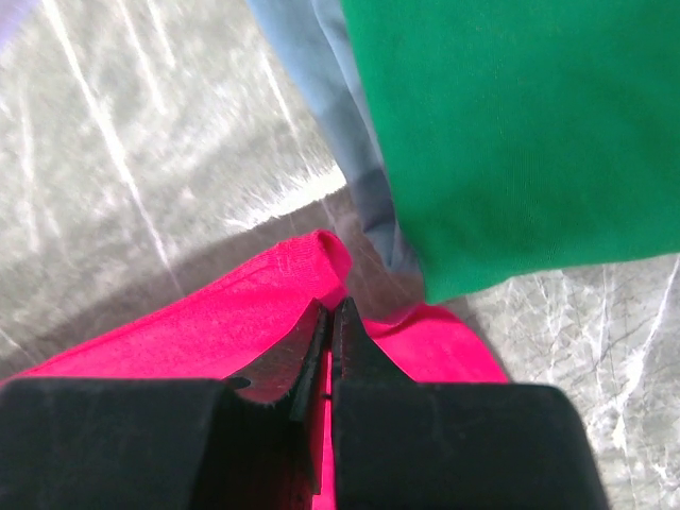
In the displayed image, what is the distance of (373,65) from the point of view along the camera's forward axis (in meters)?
0.13

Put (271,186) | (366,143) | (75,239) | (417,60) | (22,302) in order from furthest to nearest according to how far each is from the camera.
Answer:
(22,302)
(75,239)
(271,186)
(366,143)
(417,60)

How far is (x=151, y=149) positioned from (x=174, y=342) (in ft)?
0.41

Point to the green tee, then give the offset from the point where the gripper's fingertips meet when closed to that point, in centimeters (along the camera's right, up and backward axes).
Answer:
(510, 128), offset (5.7, 5.8, 1.7)

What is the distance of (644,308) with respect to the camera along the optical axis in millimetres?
209

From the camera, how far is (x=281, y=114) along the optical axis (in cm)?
21.9

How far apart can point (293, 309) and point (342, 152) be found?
88mm

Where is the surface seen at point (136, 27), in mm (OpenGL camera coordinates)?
(-114, 121, -222)

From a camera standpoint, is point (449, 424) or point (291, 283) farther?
point (291, 283)

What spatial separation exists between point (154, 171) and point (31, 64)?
0.10 meters

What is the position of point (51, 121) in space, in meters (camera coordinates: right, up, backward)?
(-0.183, 0.081, -0.254)

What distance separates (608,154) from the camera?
130mm

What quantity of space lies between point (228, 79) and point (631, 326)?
0.808ft

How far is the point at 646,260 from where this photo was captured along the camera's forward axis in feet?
0.66

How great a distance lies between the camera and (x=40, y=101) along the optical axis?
0.25 m

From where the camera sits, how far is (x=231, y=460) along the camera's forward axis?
0.04 meters

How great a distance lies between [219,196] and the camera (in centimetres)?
24.4

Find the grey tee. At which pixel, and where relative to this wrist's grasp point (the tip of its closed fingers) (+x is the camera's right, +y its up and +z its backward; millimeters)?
(356, 159), offset (9, 64, -55)

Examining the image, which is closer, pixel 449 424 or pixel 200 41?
pixel 449 424
